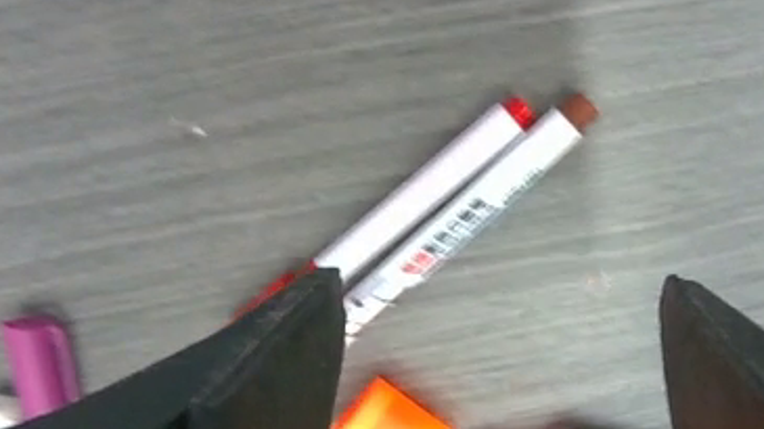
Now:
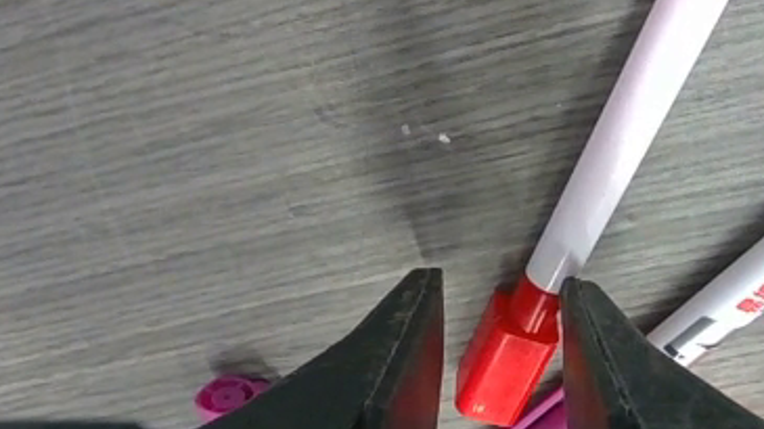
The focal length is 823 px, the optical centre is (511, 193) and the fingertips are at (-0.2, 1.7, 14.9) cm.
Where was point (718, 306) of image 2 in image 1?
[389, 269]
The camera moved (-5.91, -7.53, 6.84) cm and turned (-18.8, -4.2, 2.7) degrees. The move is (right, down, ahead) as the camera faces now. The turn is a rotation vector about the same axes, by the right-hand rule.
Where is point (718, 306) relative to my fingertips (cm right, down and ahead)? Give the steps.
Same point in image 1: (389, 269)
Lens distortion: small
With the camera's turn undone = (389, 269) rotated by (18.8, 4.2, -2.7) degrees = (446, 0)
Parallax in y = 0 − 306 = -306 px
Pixels from centre = 0 − 193 = -193 px
Depth = (focal length × move down − pixels from centre × move ahead) ÷ parallax = (823 × (-7.53) − (-193) × 6.84) ÷ (-306) = (-6197.19 − (-1320.12)) ÷ (-306) = -4877.07 ÷ (-306) = 15.9 cm
Right of the camera = (x − centre x) × depth ÷ focal length = (718 − 511) × 15.9 ÷ 823 = 4.0 cm
Down from the camera = (y − centre y) × depth ÷ focal length = (306 − 193) × 15.9 ÷ 823 = 2.2 cm
Offset = (right, down, depth) − fingertips = (4.0, 2.2, 15.9) − (-0.2, 1.7, 14.9) = (4.2, 0.5, 1.0) cm
Would closing now pinch that exact spot? maybe
